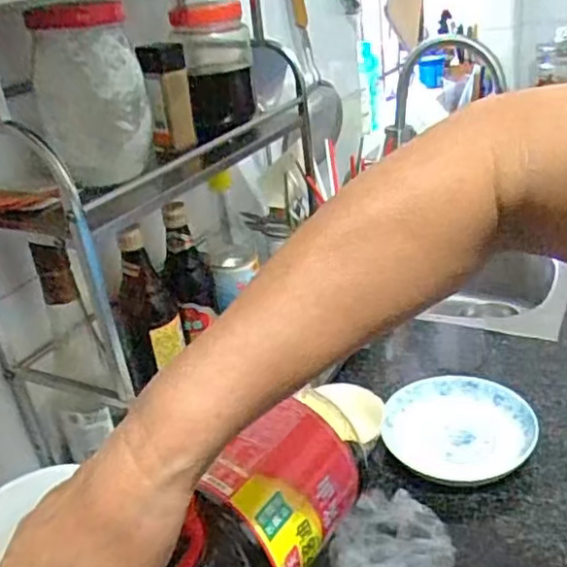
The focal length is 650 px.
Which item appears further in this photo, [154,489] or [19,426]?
[19,426]

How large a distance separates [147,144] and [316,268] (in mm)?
394

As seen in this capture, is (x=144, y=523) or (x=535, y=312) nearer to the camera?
(x=144, y=523)

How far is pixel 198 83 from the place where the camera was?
724 millimetres

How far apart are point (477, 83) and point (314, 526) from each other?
1.572 metres

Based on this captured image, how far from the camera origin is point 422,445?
28.93 inches

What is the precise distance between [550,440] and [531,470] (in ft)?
0.192

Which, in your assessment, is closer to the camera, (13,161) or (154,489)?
(154,489)

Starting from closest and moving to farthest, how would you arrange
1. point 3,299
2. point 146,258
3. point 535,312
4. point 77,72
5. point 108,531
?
point 108,531
point 77,72
point 3,299
point 146,258
point 535,312

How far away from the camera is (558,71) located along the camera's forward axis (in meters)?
1.964

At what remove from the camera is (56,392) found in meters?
0.658

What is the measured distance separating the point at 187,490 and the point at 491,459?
0.509 metres

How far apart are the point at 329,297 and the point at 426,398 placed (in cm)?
55.3

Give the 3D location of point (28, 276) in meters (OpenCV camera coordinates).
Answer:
(-0.247, -0.007, 0.652)

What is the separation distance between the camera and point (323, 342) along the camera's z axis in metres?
0.293

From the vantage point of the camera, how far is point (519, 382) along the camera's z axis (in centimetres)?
83.5

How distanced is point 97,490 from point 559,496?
1.810 feet

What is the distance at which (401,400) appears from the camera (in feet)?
2.600

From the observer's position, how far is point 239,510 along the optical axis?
0.370 m

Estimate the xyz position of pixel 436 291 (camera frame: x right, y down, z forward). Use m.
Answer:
(0.074, 0.004, 0.308)

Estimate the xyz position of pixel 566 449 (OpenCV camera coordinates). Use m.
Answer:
(0.325, 0.190, 0.722)

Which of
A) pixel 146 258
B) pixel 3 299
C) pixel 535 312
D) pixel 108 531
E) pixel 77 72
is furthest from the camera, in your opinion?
pixel 535 312

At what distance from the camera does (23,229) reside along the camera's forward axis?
24.01 inches
